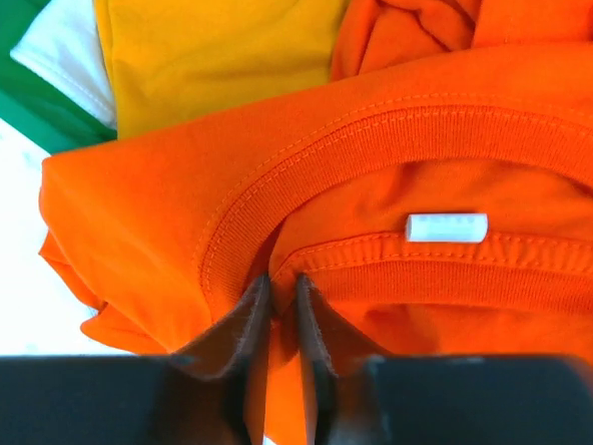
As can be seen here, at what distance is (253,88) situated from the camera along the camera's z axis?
183 mm

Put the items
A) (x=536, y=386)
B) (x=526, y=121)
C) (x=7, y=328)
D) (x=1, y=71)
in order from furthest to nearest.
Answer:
1. (x=7, y=328)
2. (x=1, y=71)
3. (x=526, y=121)
4. (x=536, y=386)

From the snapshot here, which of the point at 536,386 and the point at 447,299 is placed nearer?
the point at 536,386

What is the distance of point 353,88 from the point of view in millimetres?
143

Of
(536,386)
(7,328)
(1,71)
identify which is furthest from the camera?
(7,328)

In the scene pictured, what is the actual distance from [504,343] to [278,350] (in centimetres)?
8.5

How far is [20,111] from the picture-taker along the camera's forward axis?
173 mm

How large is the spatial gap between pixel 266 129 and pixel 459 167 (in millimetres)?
69

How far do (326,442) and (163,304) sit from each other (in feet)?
0.416

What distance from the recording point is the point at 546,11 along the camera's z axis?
0.140m

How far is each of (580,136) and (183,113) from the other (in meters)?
0.159

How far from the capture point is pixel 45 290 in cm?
24.7

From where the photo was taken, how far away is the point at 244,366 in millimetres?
68

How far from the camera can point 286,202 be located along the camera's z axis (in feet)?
0.452

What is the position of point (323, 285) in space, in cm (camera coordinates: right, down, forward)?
(1.0, 2.3, 14.2)

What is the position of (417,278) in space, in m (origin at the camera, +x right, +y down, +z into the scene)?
(0.042, 0.020, 0.138)

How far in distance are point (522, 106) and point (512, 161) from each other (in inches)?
0.69

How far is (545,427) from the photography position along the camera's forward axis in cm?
3.0

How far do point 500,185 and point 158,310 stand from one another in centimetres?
14.8

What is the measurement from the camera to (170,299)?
166 millimetres

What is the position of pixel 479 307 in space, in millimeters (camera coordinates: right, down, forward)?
(68, 31, 145)

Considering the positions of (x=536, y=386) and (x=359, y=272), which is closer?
(x=536, y=386)

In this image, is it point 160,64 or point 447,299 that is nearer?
point 447,299
